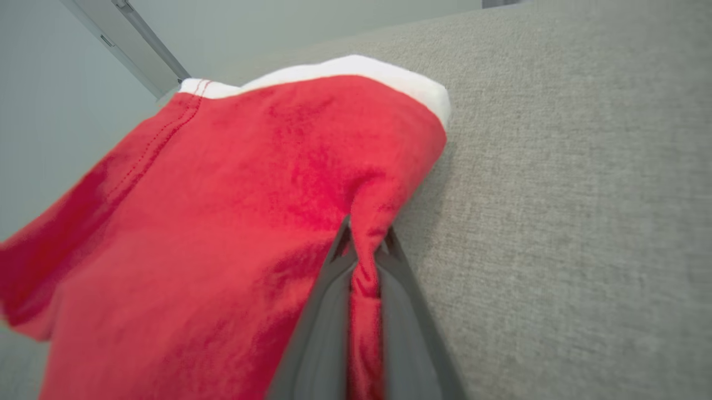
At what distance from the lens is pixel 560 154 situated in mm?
112

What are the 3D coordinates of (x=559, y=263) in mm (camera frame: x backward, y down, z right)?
(-89, 21, 66)

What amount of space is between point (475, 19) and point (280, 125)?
19.4cm

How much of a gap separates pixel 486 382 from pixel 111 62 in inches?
48.33

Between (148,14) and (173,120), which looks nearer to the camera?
(173,120)

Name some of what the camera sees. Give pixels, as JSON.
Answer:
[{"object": "white band", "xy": [361, 69]}]

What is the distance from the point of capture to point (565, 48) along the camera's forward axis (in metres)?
0.153

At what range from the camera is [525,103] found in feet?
0.445

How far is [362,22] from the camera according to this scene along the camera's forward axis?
595 mm

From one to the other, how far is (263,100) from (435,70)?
4.56 inches

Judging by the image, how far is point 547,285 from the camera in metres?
0.086

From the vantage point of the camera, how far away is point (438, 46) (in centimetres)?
20.6

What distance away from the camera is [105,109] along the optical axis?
819mm

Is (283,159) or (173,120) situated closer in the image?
(283,159)

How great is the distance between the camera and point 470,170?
0.400ft

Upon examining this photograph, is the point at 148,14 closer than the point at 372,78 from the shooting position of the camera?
No

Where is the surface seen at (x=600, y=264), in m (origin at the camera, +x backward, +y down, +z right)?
(-0.085, 0.021, 0.076)
